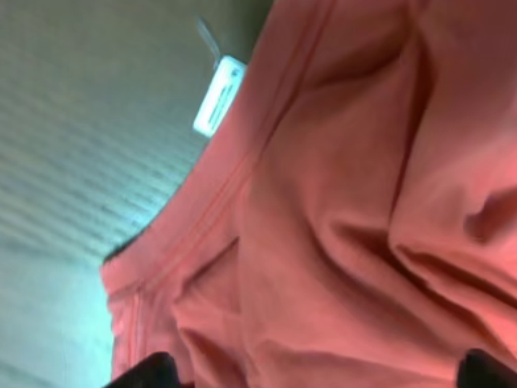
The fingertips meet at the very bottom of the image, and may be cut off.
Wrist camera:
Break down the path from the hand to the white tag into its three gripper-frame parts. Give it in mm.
37 millimeters to the left; 48 millimeters up; 116 millimeters forward
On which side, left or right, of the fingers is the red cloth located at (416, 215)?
right
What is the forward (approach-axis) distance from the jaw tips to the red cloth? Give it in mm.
~101 millimeters
